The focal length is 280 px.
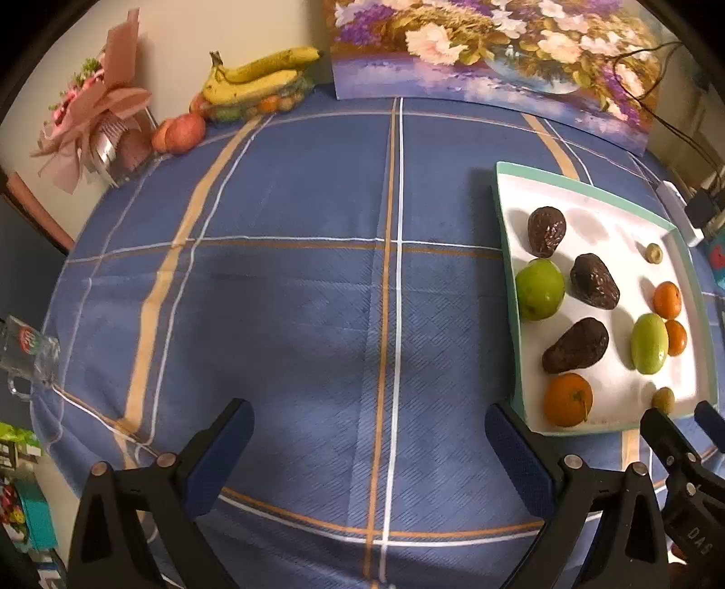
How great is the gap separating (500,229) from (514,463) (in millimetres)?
181

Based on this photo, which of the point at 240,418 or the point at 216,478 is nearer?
the point at 216,478

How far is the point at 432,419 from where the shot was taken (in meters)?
0.16

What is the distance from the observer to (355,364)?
0.18 meters

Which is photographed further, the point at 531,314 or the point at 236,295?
the point at 236,295

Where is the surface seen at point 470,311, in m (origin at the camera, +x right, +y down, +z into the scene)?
(0.074, -0.005, 0.188)

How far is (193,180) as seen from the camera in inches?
11.39

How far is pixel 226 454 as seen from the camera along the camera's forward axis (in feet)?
0.25

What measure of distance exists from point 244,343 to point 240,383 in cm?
3.1

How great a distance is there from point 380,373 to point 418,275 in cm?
7.8

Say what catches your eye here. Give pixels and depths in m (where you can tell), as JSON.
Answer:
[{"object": "pink bouquet", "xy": [91, 118]}, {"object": "glass mug", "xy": [27, 358]}, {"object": "flower painting", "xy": [476, 55]}, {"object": "tray", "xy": [505, 245], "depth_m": 0.182}, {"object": "red fruit", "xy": [181, 132], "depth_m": 0.299}]

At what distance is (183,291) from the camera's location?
0.22 meters

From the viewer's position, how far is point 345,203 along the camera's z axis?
236 millimetres

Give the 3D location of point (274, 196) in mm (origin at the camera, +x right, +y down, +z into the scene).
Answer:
(-92, -122, 250)

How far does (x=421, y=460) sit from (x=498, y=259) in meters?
0.16

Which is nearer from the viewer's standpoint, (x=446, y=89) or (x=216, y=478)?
(x=216, y=478)

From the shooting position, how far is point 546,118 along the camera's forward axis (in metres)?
0.29

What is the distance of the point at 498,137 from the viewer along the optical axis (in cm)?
26.1
